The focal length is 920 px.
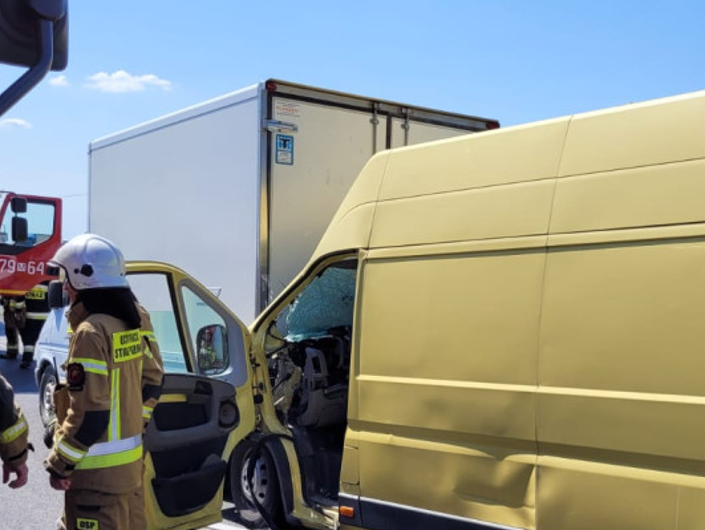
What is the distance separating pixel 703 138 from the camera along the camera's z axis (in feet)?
12.3

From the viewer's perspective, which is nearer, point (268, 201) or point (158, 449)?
point (158, 449)

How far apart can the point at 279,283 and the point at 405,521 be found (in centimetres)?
288

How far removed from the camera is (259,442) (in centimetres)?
633

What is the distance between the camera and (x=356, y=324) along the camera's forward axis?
542 cm

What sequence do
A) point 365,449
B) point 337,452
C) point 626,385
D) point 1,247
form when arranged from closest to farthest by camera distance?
1. point 626,385
2. point 365,449
3. point 337,452
4. point 1,247

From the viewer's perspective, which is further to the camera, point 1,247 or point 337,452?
point 1,247

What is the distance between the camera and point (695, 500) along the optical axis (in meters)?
3.56

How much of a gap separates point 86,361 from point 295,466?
2.09 m

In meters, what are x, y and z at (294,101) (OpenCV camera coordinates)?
(-0.43, -1.24, 7.29)

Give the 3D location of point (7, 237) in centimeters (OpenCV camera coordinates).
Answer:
(-639, -48, 1832)

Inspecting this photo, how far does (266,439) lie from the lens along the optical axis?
6.21 metres

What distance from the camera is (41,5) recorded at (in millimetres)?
2353

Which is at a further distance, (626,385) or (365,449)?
(365,449)

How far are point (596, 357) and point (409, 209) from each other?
61.6 inches

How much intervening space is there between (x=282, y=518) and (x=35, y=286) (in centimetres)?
1385

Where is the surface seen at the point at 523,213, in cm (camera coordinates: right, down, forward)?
(84, -25, 447)

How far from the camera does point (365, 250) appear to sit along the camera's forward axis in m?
5.42

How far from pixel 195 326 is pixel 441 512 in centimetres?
229

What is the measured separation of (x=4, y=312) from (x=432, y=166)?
15.7 metres

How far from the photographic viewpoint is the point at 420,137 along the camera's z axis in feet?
26.2

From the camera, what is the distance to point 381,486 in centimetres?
515

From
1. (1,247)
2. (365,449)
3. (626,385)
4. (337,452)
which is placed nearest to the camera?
(626,385)
